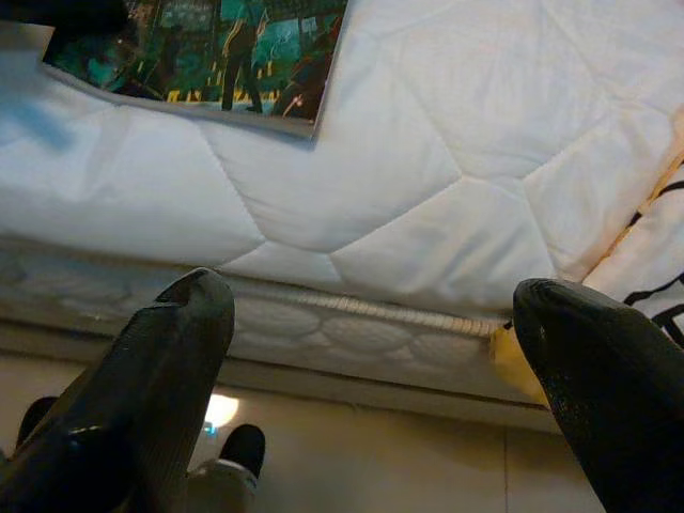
Seen from the camera, the point at x=547, y=381 lies at a depth of 9 cm.
Measured from the camera, the point at x=618, y=155 is 26 cm away.
The point at x=263, y=254 sits 25 cm from the camera.
